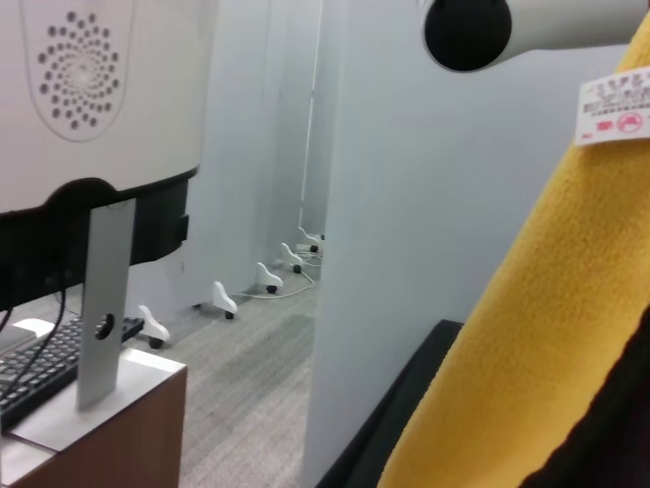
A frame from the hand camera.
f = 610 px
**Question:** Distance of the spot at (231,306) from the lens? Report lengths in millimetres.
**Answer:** The camera is 2355 millimetres from the spot at (231,306).

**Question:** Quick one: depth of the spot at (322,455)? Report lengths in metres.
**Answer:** I'd estimate 0.877 metres.

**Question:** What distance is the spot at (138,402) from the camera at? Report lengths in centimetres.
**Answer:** Depth: 88.3 centimetres.

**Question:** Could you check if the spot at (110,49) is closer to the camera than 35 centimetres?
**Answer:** yes

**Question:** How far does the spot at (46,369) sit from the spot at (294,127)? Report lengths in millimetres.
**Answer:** Approximately 2119 millimetres.

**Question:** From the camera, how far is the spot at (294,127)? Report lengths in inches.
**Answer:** Around 111.8 inches.

